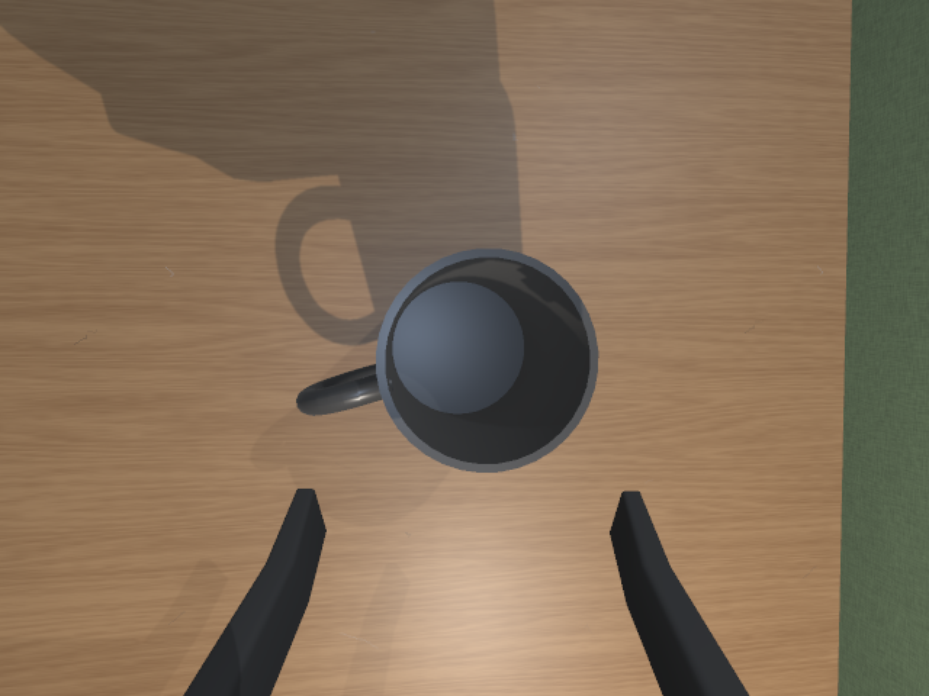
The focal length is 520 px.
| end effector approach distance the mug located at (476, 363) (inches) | 5.1 |
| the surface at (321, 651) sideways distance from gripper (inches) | 3.1 to the left |
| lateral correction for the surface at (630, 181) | right |
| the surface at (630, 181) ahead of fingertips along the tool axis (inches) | 7.8 |
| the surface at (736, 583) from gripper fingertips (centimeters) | 24.4 |
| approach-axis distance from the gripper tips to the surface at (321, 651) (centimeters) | 3.3 |
